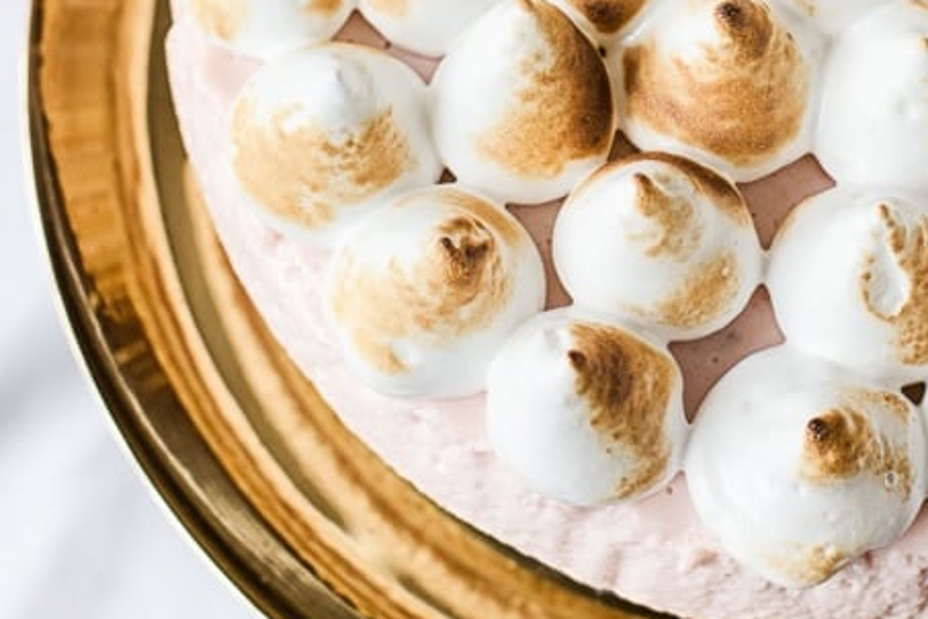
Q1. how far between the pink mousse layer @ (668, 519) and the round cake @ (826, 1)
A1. The Euclidean distance from the pink mousse layer @ (668, 519) to the round cake @ (826, 1) measures 8.7 cm.

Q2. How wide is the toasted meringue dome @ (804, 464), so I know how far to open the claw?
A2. To grasp the toasted meringue dome @ (804, 464), the gripper must open about 3.8 cm.

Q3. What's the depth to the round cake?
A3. Seen from the camera, the round cake lies at a depth of 59.8 cm.

